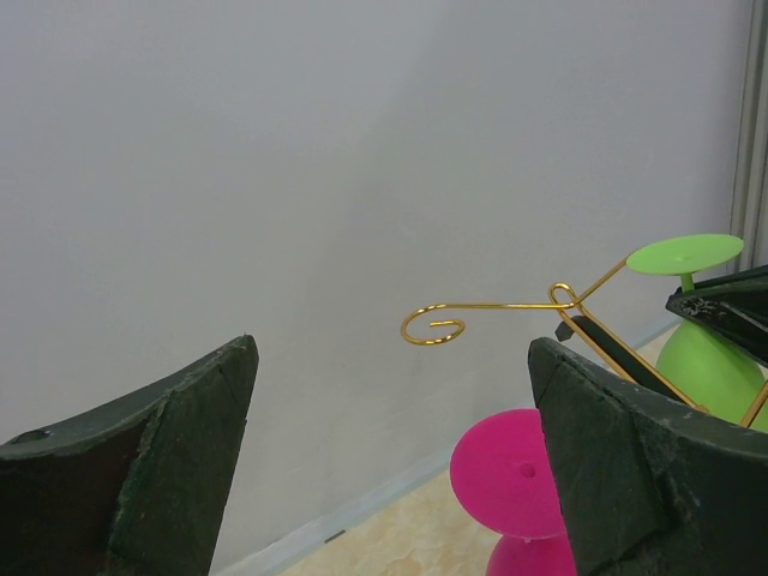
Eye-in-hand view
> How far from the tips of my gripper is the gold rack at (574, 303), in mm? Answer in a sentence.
The separation between the fingertips and the gold rack at (574, 303) measures 249 mm.
